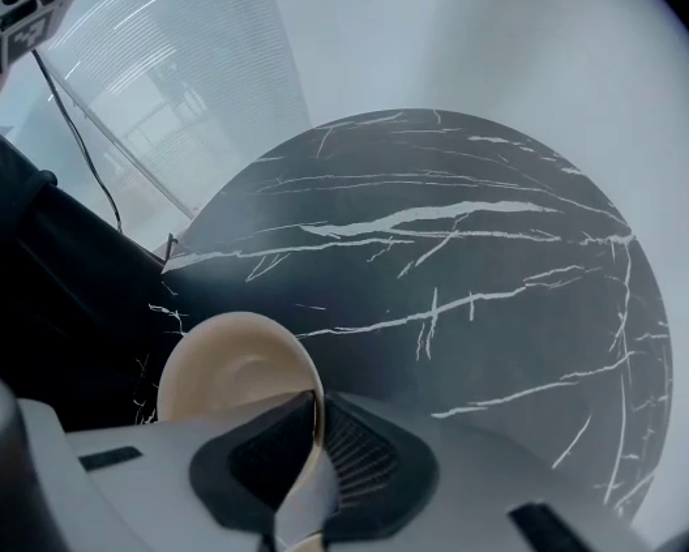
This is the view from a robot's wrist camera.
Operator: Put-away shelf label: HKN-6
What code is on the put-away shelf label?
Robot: The put-away shelf label reads HKN-6.
Operator: Camera distance of the marble table @ (446, 262)?
Robot: 6.6 in.
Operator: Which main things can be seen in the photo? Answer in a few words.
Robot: Beige container, round table, gripper, cable
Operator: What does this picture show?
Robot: A gripper with black fingers holds the edge of a beige cup-like container over a round, dark tabletop with white veins.
Operator: Depth of the spot at (413, 215) from the viewer?
Robot: 7.6 in.
Operator: Please estimate how far the spot at (405, 384) lies from the marble table @ (446, 262).
Robot: 4.2 in.
Operator: Which of the spot at (311, 136) and the spot at (407, 223) is the camera farther from?
Robot: The spot at (311, 136).
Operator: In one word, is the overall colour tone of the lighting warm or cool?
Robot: Cool
